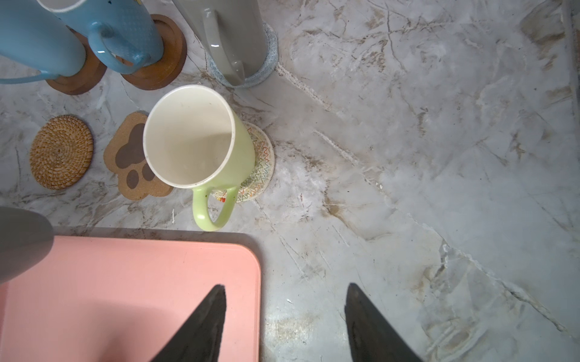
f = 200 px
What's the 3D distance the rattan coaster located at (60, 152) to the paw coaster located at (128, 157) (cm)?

Approximately 11.6 centimetres

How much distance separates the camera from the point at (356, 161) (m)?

Approximately 0.257 metres

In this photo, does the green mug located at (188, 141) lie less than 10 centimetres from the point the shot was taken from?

No

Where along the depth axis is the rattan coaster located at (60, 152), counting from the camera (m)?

Approximately 0.306 metres

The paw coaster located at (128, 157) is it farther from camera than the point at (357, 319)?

Yes

